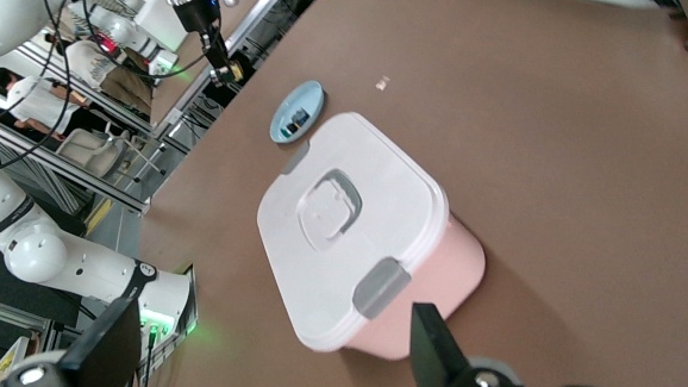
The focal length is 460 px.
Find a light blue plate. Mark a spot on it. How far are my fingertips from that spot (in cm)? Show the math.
Where the fingertips would meet: pixel (279, 311), depth: about 16.4 cm
Light blue plate: pixel (308, 97), depth: about 117.0 cm
Ahead = object depth - fingertip depth = 117.0 - 16.4 = 100.6 cm
Right of the fingertips: about 0.8 cm
Down from the fingertips: about -17.8 cm
Total distance = sqrt(ahead^2 + right^2 + down^2) = sqrt(100.6^2 + 0.8^2 + (-17.8)^2) = 102.2 cm
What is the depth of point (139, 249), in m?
1.488
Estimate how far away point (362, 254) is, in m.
0.515
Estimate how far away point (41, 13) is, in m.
0.719
